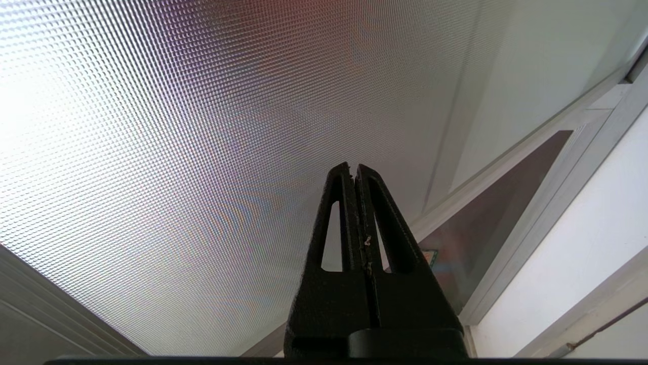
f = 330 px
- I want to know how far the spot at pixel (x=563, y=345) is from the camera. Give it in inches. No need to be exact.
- 24 inches.
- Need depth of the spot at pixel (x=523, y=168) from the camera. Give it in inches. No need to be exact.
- 20 inches.
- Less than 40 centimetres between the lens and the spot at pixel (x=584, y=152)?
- No.
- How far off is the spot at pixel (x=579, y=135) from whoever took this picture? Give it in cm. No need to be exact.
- 47 centimetres.
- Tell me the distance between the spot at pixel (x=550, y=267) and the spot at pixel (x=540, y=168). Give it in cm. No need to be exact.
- 25 centimetres.
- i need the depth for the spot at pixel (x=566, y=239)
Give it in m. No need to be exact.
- 0.59 metres.
